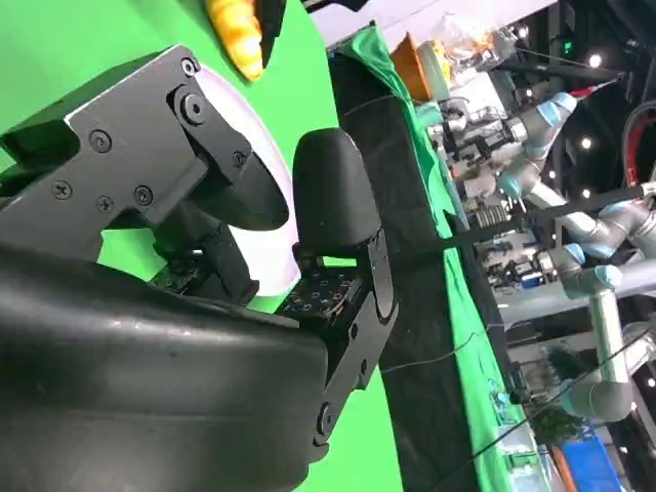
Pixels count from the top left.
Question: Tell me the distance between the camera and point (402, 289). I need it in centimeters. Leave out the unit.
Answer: 101.6

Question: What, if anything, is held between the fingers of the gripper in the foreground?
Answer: Nothing

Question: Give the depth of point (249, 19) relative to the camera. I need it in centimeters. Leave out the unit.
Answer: 40.1

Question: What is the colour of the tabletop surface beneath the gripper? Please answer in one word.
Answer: Green

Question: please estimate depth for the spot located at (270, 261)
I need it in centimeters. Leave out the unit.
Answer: 34.2

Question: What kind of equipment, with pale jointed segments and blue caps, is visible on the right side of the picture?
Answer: Robotic arms

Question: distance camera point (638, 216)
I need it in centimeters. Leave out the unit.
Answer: 132.8

